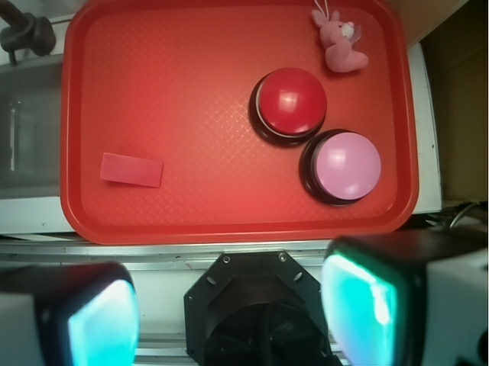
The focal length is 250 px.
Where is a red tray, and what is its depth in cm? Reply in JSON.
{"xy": [229, 226], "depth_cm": 28.7}
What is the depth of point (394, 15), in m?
0.282
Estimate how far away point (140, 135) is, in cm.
29.2
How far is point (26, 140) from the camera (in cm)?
29.1
